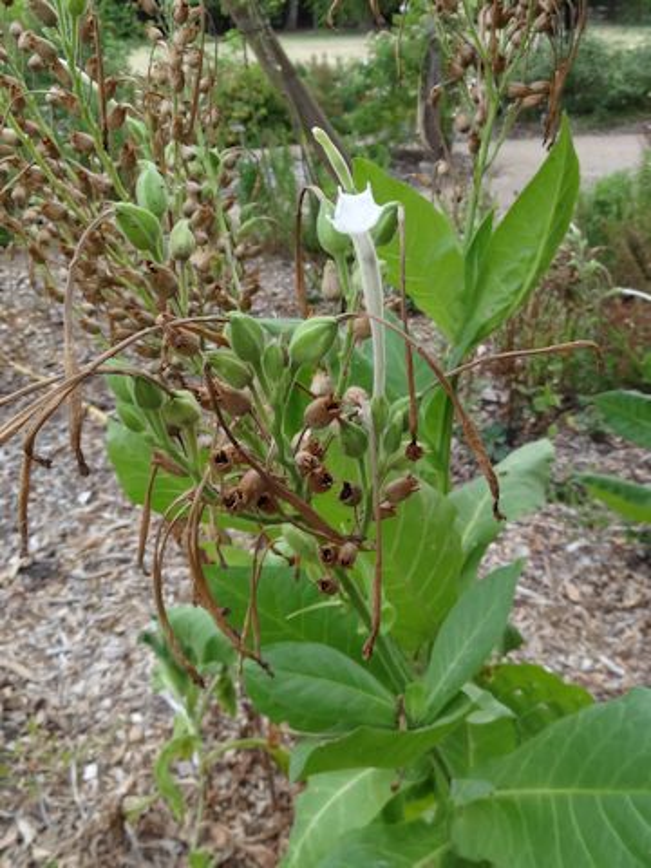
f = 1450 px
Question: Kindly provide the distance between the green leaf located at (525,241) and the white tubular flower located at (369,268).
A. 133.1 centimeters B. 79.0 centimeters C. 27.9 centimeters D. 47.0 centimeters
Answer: C

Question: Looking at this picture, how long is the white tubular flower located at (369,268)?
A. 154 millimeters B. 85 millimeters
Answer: B

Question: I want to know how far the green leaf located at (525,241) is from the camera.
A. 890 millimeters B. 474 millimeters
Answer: A

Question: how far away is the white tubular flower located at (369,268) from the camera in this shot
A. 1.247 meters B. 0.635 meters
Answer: B

